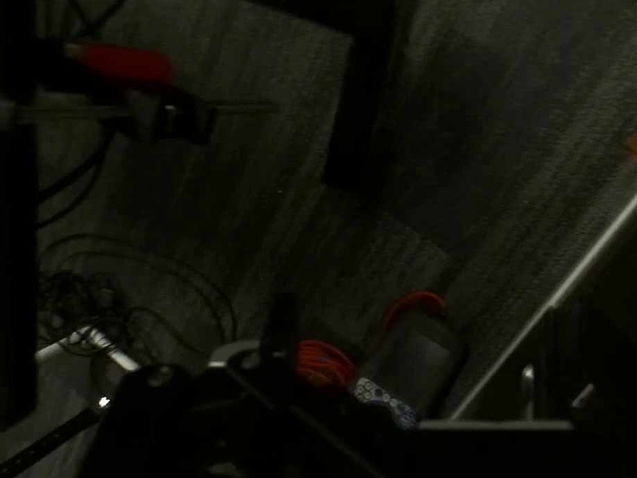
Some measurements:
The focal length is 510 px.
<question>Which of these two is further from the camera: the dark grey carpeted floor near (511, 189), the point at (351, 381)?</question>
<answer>the point at (351, 381)</answer>
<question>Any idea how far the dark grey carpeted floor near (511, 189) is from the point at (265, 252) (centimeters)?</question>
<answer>52.2 cm</answer>
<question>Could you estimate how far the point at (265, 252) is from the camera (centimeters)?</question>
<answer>111.0 cm</answer>
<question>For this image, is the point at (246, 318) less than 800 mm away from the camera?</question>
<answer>no</answer>
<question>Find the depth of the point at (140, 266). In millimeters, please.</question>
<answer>1263 mm</answer>
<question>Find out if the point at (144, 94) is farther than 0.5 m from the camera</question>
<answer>no</answer>
